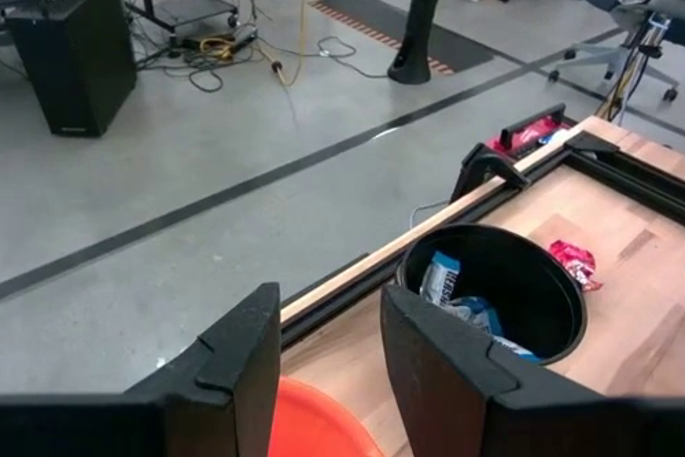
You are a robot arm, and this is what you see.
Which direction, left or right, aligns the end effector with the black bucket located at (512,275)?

right

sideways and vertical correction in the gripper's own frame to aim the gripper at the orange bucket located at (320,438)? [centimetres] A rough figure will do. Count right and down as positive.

1, 16

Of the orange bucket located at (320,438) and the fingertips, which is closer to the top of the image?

the fingertips

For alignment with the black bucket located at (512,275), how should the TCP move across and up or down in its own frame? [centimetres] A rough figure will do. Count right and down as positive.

20, 13

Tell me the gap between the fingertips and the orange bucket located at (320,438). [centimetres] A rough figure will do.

20

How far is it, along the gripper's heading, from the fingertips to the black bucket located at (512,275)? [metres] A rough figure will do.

0.29

